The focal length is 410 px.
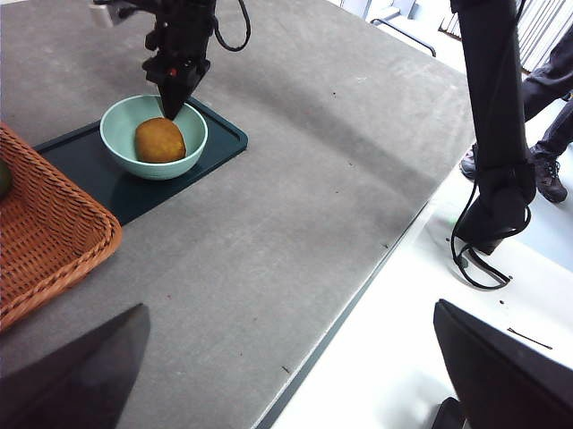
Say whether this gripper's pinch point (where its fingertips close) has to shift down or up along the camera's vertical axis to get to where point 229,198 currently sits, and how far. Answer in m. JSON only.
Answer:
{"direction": "up", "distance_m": 0.051}

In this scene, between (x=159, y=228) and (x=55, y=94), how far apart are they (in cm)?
29.3

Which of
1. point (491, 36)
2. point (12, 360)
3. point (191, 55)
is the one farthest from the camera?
point (191, 55)

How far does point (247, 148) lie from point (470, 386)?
53.7cm

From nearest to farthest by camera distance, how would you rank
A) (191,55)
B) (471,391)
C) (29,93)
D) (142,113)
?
(471,391) → (191,55) → (142,113) → (29,93)

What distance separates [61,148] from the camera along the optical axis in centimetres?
52.3

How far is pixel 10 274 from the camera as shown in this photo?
1.282 ft

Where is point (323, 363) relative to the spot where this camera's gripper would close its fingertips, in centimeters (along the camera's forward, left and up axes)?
(28.8, -2.9, -12.1)

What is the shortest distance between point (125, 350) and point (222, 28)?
2.794 ft

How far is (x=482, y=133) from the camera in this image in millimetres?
481

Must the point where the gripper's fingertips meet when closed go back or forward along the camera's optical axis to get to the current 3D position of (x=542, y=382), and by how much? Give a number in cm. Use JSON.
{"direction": "back", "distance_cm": 4.6}

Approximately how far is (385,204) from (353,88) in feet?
1.01

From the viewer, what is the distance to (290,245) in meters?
0.50

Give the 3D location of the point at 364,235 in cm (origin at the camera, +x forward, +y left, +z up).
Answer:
(54.4, -9.6, -2.8)

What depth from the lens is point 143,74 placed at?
674 mm

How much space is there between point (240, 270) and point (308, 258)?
0.09 meters

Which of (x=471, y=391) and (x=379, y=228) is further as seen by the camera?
(x=379, y=228)

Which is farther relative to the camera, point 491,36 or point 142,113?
point 142,113

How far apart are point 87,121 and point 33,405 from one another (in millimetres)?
574

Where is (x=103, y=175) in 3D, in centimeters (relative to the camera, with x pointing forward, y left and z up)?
(50.8, 23.7, 4.9)

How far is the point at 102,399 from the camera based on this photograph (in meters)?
0.10

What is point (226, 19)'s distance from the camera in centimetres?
87.1

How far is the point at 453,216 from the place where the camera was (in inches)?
23.81

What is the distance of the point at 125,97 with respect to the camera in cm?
62.4

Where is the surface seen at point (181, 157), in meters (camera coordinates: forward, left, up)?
(0.515, 0.142, 0.073)

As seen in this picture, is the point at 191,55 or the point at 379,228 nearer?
the point at 191,55

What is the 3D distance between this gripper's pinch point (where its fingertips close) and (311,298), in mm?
343
